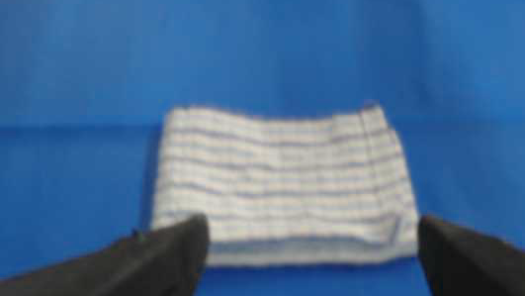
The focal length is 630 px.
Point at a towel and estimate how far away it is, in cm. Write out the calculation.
Position in the image: (285, 187)
Edge pixels: (155, 186), (410, 185)
Span in the image = √((410 - 155)² + (186 - 185)²) = 255 px
Real span ≈ 19.2 cm
Distance = focal length × real span / span in the image = 630 × 19.2 / 255 = 47.4 cm
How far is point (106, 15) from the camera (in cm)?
63.1
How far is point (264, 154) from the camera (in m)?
0.497
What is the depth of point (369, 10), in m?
0.651
